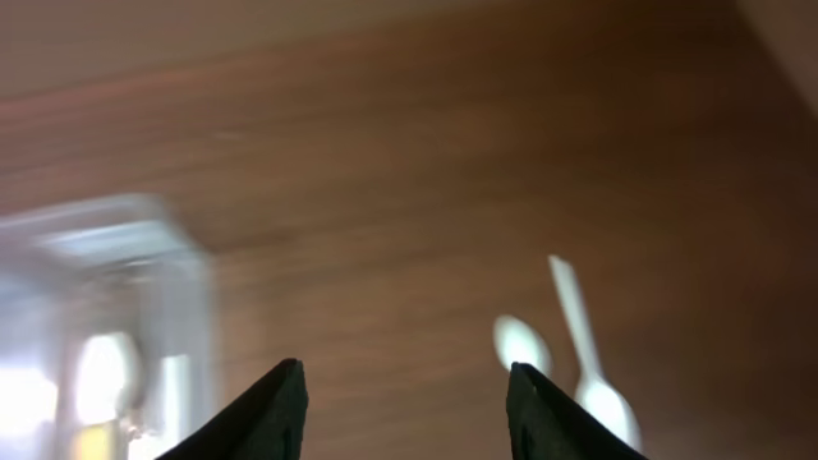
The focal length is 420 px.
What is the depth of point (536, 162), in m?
0.416
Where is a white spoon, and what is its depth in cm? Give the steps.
Location: (520, 346)
Edge pixels: (494, 341), (546, 348)
Apparent span = √((546 − 494)² + (348 − 341)²) = 52 px
True span ≈ 4.4 cm
Distance = focal length × true span ÷ apparent span = 420 × 4.4 ÷ 52 = 35.5 cm
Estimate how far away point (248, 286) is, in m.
0.368
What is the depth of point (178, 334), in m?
0.352
